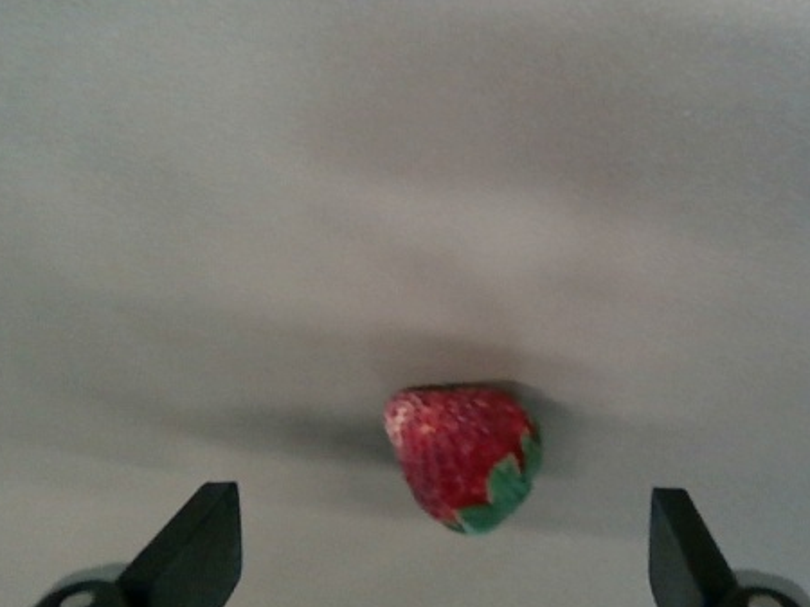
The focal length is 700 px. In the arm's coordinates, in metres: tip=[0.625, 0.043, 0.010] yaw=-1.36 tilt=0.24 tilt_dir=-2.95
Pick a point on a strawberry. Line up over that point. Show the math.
Strawberry: at (467, 442)
Spot straight below the gripper: (451, 499)
Offset right in the image ≈ 0.004 m
Offset up in the image ≈ 0.023 m
Image right, in the arm's axes = (cos(yaw), sin(yaw)) = (cos(-1.36), sin(-1.36)) = (0.209, -0.978)
Image up, in the arm's axes = (-sin(yaw), cos(yaw)) = (0.978, 0.209)
Move = offset right × image right + offset up × image up = 0.004 × (0.209, -0.978) + 0.023 × (0.978, 0.209) = (0.023, 0.001) m
Target = tip + move = (0.625, 0.043) + (0.023, 0.001) = (0.648, 0.044) m
Length of the move = √(0.023² + 0.001²) = 0.023 m
Lined up to begin with (within 0.02 m)? 0.023 ≥ 0.02, so no
